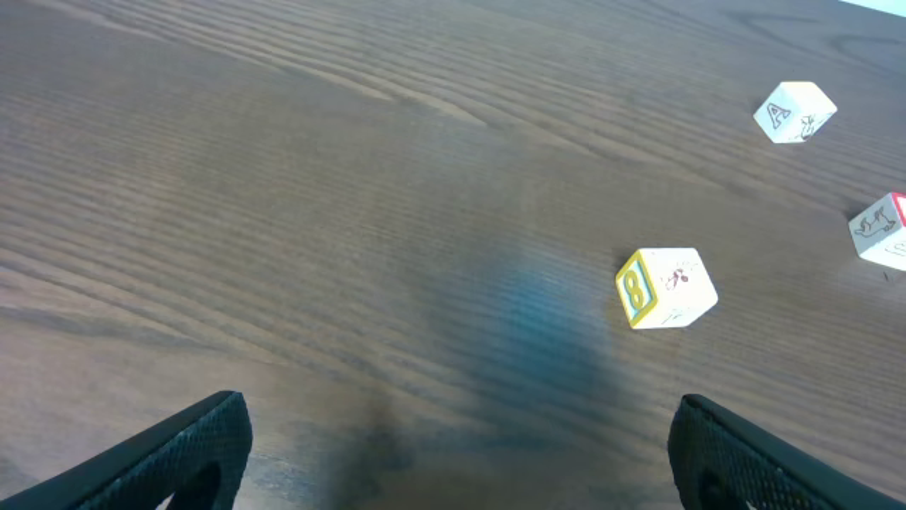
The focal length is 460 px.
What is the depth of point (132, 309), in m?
0.198
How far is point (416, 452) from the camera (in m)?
0.182
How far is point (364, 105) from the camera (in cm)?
29.0
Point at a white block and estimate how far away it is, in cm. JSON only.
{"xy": [879, 225], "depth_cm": 26.7}
